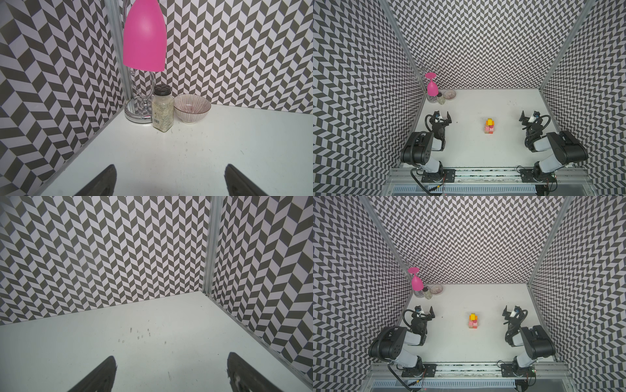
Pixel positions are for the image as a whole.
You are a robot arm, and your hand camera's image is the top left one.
(1) my fingertips and the pink goblet @ column 143, row 37, less than 100 millimeters apart? Write 1 for yes and 0 for no.
Solution: 0
(2) L/R offset to the bowl @ column 191, row 108 from the tips?
Solution: right: 83 millimeters
(3) Align with the spice jar @ column 162, row 110: left or right?
Solution: left
(4) Report the depth value at the bowl @ column 191, row 108.
Solution: 372 millimeters
